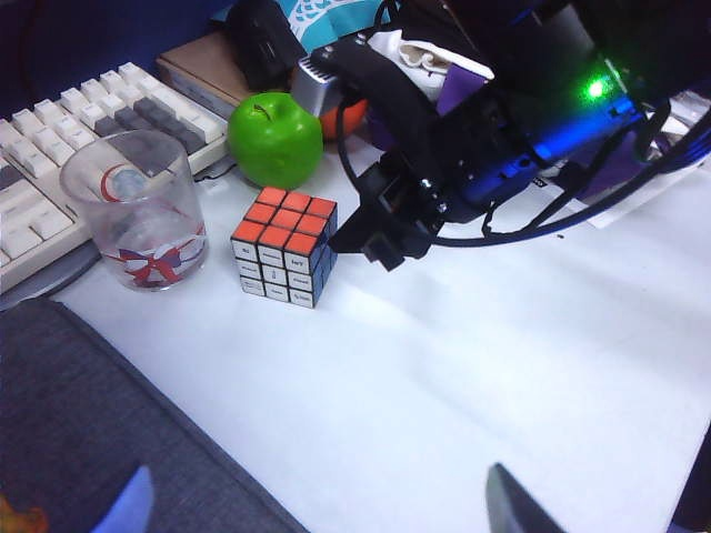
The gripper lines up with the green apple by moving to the left.
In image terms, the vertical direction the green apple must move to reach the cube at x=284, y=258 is down.
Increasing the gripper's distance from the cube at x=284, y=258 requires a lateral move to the right.
